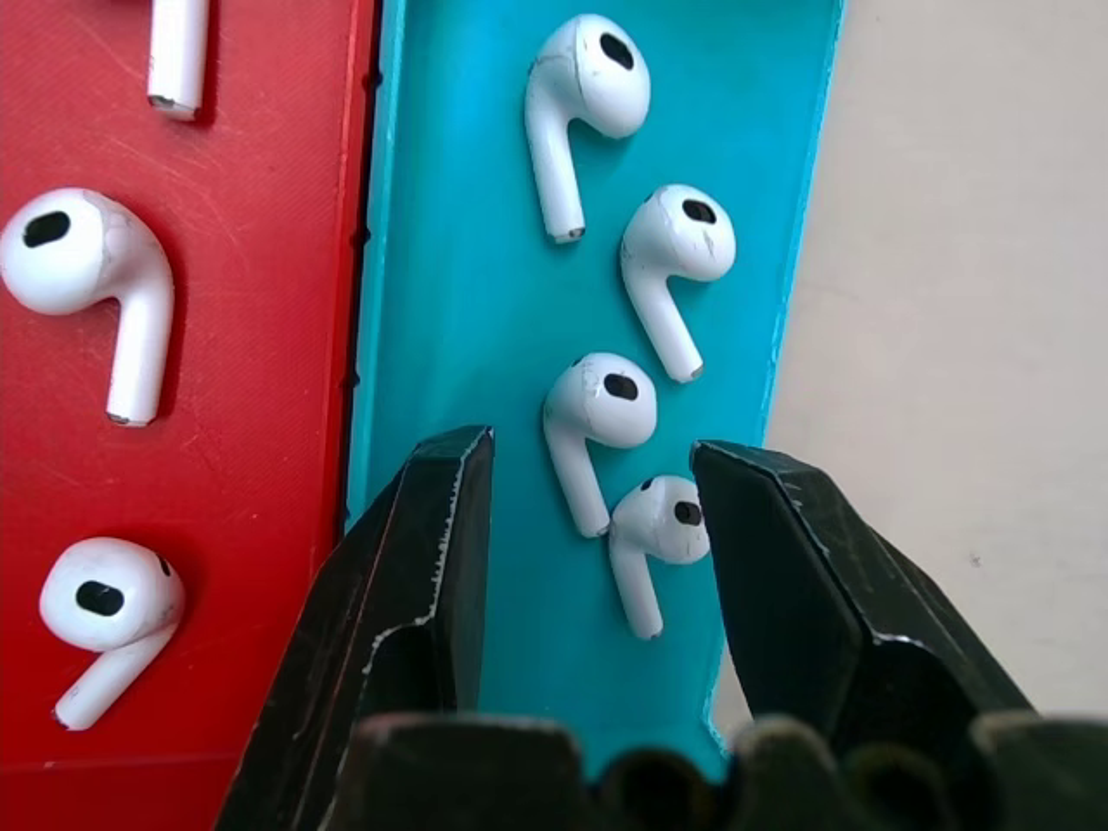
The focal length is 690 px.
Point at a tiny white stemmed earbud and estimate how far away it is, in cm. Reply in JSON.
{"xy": [113, 598], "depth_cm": 9.4}
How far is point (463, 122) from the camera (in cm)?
10.2
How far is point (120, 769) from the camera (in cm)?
10.5
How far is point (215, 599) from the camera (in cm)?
10.4
